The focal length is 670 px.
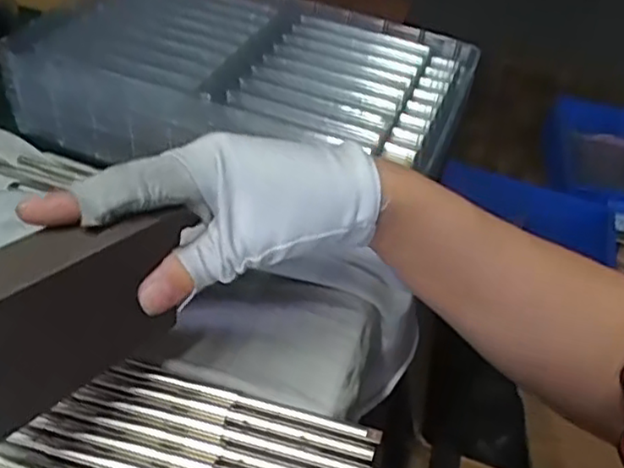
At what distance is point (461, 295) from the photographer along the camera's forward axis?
0.337m

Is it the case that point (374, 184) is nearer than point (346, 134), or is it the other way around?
point (374, 184)

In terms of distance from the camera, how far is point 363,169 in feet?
1.020

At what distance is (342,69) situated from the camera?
0.459 metres

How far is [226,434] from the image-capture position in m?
0.317

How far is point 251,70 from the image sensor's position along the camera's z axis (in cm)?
44.5

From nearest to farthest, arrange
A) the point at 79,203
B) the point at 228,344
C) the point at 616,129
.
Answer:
the point at 79,203 < the point at 228,344 < the point at 616,129

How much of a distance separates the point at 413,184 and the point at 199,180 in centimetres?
10.0

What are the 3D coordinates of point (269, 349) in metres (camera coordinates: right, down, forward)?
(-0.023, 0.062, 0.363)

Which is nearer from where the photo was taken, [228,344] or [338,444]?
[338,444]

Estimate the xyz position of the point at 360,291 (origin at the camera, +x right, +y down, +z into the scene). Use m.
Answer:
(0.029, 0.034, 0.395)

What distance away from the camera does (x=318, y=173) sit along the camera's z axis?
0.302m

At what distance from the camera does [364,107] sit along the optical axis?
427 mm

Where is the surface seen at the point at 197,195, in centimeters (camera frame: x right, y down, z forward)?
(-4.9, -1.6, 28.8)

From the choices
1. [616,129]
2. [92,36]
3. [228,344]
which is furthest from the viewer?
[616,129]

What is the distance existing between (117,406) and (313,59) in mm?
262

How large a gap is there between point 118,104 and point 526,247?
0.257 meters

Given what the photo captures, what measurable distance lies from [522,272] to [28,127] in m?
0.340

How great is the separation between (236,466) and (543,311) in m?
0.167

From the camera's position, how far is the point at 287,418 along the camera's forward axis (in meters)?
0.326

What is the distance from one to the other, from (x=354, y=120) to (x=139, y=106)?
5.20 inches

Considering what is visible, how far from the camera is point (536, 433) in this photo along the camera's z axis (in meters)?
0.591
